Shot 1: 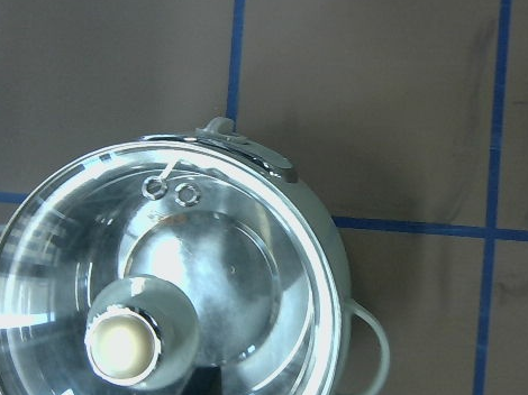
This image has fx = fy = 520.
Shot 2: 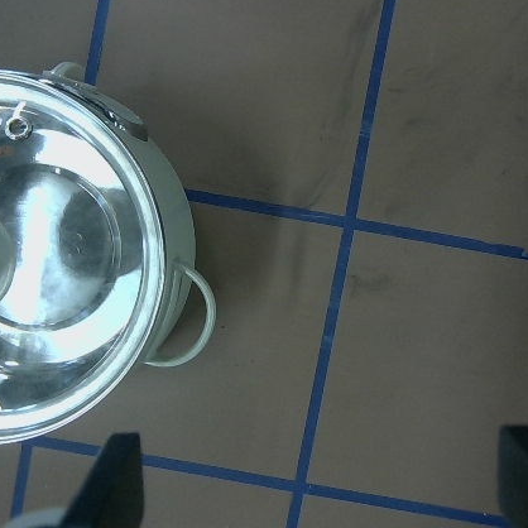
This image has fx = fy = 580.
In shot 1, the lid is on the left.
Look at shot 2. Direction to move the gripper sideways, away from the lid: right.
